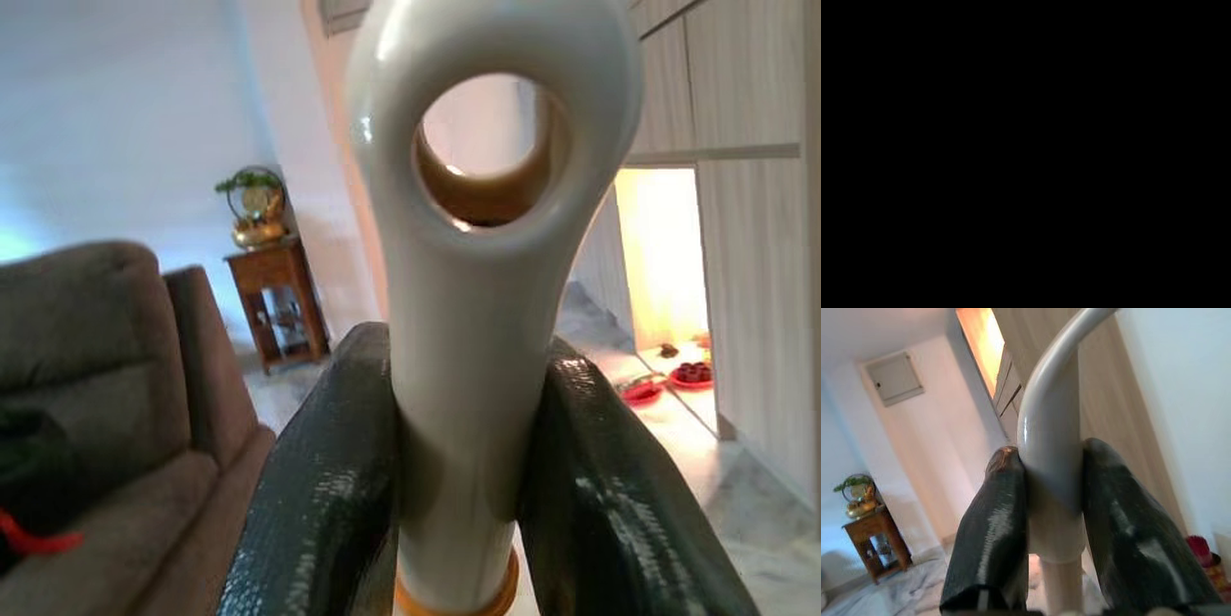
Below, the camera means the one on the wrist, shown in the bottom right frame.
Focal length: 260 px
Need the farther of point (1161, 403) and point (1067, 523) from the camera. point (1161, 403)
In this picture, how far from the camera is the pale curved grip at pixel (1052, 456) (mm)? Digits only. 78
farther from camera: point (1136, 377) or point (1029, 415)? point (1136, 377)
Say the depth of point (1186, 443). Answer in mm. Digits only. 870
